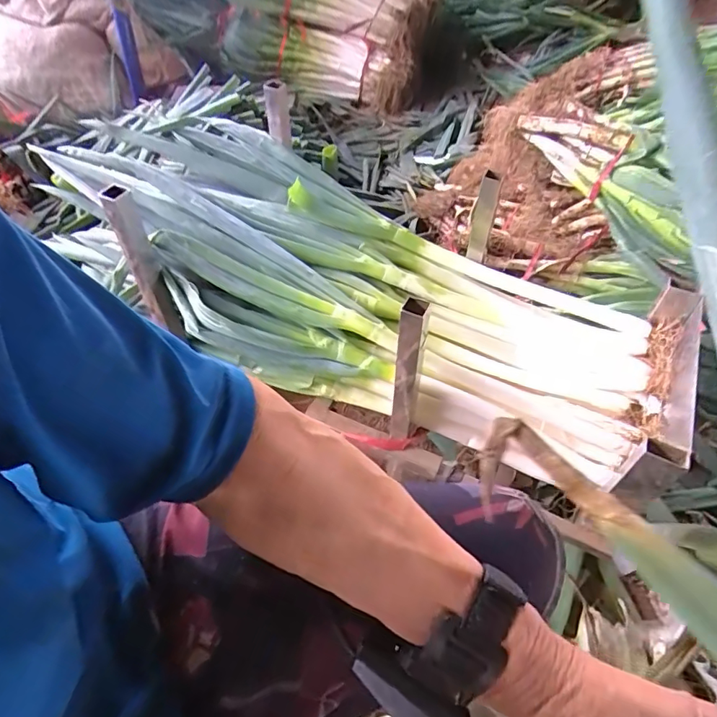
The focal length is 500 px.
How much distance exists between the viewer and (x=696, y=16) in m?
1.910

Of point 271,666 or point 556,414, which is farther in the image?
point 556,414

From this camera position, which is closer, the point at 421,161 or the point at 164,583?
the point at 164,583

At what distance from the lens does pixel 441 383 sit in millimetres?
617

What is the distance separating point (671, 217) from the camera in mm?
850

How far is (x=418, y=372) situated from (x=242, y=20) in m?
1.465

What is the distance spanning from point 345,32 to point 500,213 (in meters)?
0.901

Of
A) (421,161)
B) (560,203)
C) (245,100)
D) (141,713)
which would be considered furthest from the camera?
(421,161)

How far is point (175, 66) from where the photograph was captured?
1.611 m

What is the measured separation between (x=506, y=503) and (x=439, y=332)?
37.7cm

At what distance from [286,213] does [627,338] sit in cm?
51.7

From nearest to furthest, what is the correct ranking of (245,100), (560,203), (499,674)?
(499,674) → (560,203) → (245,100)

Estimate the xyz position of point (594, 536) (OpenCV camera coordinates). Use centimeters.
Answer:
(27.9, 21.0, 58.8)

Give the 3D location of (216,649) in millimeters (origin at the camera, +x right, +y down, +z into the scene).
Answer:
(-92, 187, 320)

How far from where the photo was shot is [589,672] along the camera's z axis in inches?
9.60

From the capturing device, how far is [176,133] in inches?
33.13

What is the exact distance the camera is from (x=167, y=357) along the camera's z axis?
0.791 feet

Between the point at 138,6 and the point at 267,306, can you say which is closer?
the point at 267,306

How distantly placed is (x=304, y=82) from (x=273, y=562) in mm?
1644

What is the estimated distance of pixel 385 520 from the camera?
27.0cm

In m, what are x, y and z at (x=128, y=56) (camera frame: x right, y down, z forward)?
(-0.680, -0.891, 1.465)

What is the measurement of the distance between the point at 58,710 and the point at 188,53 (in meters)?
1.835

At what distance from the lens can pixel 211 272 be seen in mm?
654
